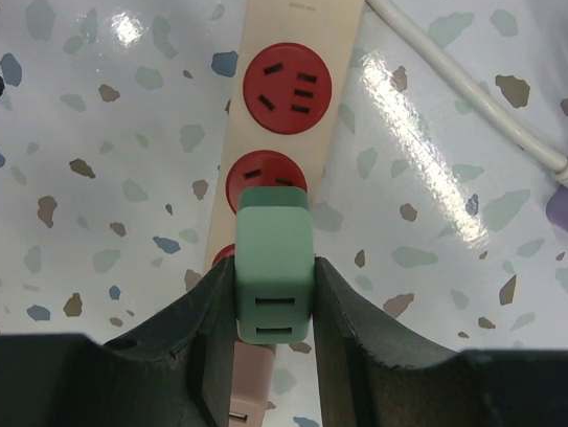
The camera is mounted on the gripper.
A string stretched from the surface at <349, 161> to the surface at <478, 335> would measure 12.4 centimetres.
The distance from the camera to the surface at <523, 319> comes out to 22.5 centimetres.
Looking through the camera, the surface at <478, 335> is about 23.1 centimetres away.
Of the surface at <364, 173> and the surface at <19, 298>, the more remote from the camera is the surface at <19, 298>.
Measured from the camera, the surface at <447, 65> is 18.4 centimetres away.
